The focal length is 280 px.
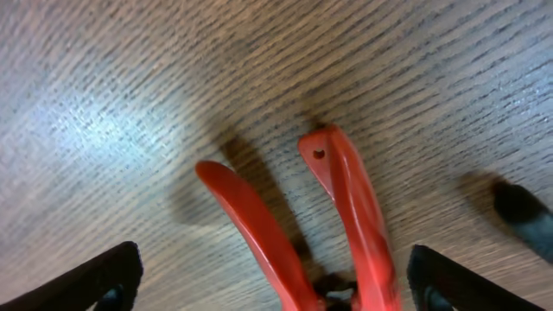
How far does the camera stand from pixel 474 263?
11.1cm

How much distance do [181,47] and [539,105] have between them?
0.109 m

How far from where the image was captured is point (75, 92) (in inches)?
3.60

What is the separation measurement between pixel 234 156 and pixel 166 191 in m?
0.031

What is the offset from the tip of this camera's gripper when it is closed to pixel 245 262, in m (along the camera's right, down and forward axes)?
(-0.012, 0.011, 0.025)

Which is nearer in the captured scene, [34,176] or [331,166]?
[331,166]

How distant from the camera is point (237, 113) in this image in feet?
0.298

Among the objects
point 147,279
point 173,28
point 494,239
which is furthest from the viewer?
point 147,279

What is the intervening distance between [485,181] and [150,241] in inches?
5.10

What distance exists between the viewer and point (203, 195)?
0.106 m

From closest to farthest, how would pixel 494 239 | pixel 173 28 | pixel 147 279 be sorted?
pixel 173 28, pixel 494 239, pixel 147 279

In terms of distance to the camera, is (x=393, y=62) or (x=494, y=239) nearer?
(x=393, y=62)

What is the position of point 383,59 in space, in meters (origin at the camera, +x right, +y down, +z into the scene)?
(0.032, -0.028, 0.081)

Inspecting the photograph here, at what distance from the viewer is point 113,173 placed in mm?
104

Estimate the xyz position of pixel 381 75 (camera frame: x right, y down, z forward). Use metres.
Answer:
(0.032, -0.023, 0.082)

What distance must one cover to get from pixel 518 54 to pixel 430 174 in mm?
42

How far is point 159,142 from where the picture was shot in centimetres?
9.8

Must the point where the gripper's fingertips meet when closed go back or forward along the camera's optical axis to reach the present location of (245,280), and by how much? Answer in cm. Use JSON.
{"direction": "forward", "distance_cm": 2.9}

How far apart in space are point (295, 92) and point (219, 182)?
3.8cm

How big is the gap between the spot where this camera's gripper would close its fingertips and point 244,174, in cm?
3.0

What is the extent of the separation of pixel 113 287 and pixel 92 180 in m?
0.045

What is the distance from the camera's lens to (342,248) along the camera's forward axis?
112mm

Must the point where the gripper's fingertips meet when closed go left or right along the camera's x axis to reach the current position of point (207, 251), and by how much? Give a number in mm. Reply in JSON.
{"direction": "left", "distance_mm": 28}

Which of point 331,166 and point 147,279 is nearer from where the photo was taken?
point 331,166

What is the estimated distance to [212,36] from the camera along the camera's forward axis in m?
0.081

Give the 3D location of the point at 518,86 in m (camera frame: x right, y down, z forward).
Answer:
(0.072, -0.020, 0.081)

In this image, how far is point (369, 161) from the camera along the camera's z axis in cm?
9.5
